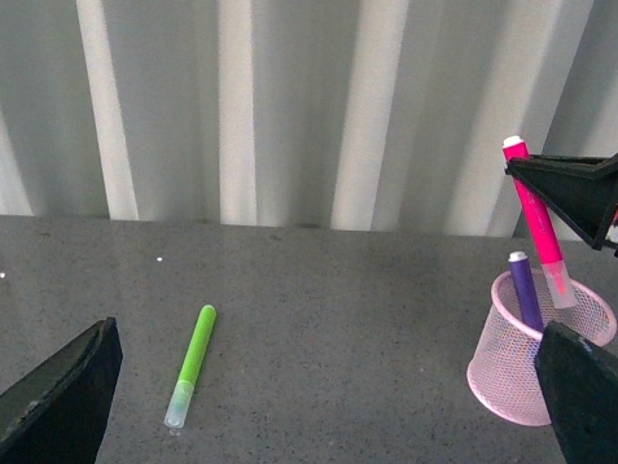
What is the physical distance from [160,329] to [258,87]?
27.4 centimetres

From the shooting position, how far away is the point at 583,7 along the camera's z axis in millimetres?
541

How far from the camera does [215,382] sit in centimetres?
43.6

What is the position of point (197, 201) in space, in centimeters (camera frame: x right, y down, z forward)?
(-15.1, -4.1, 69.4)

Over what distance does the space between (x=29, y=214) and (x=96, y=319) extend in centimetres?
24.4

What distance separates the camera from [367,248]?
2.121 ft

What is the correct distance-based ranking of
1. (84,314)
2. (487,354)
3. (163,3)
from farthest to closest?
(163,3) → (84,314) → (487,354)

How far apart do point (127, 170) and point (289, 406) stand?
34.5 cm

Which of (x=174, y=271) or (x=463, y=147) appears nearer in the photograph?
(x=174, y=271)

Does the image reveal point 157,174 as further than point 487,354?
Yes

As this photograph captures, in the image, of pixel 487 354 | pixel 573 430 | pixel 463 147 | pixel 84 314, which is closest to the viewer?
pixel 573 430

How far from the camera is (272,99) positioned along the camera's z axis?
57.8 centimetres

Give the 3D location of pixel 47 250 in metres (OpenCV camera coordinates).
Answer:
(-0.305, 0.022, 0.583)

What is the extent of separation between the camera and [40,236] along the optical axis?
23.82 inches

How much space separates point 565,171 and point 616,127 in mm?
379

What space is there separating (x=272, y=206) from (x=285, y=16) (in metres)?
0.229

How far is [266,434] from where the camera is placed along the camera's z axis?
0.396 meters

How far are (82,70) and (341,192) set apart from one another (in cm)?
34.0

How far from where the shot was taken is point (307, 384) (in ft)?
1.459

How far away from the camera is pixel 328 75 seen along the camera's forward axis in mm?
604

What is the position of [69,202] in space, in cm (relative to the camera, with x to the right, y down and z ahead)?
(-32.4, -4.0, 67.9)

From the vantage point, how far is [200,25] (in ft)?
1.843
